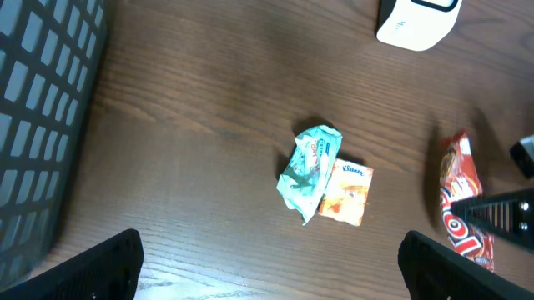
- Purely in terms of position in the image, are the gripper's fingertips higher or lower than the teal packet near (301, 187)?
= Lower
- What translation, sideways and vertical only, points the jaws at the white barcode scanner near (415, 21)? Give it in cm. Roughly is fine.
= right: 19, up: 7
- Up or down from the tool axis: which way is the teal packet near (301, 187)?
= down
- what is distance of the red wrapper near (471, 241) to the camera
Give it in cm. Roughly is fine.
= 32
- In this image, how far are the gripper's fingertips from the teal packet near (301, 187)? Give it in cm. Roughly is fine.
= 22
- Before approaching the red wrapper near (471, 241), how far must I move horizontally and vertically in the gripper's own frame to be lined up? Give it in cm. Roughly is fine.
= right: 24, down: 16
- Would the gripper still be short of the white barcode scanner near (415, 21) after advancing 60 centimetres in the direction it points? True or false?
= False
